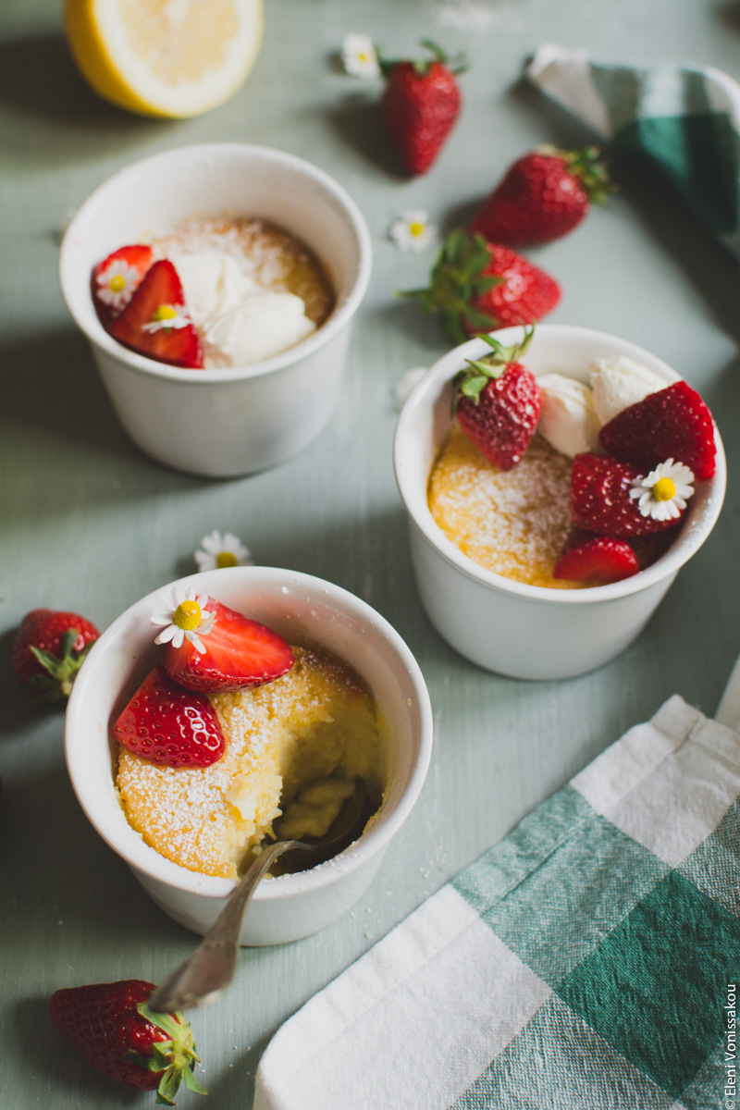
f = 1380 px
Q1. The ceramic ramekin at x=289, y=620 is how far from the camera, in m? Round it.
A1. ~0.39 m

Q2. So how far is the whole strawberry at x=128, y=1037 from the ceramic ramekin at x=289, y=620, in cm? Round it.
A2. ~12 cm

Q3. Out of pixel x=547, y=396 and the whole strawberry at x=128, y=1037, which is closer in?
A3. the whole strawberry at x=128, y=1037

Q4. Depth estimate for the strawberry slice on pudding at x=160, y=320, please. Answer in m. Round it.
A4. ~0.42 m

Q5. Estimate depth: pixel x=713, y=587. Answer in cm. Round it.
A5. ~46 cm

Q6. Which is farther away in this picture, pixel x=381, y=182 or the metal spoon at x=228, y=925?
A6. pixel x=381, y=182

